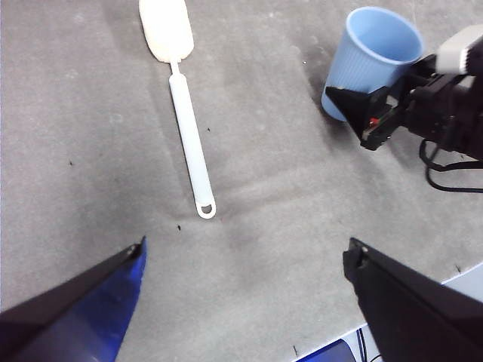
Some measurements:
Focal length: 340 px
Q1. Compute the distance along the gripper's forward axis from the finger tips to the brush located at (189, 135). I need it in cm.
A1. 24 cm

Q2. Compute the distance along the gripper's forward axis from the finger tips to the cup located at (370, 56). I need it in cm.
A2. 25 cm

Q3. For alignment with the cup located at (370, 56), how much vertical motion in the tool frame does the gripper need in cm?
A3. up 7 cm

Q4. How far across, left or right, is the brush located at (189, 135) from the jaws in cm?
A4. left 6 cm

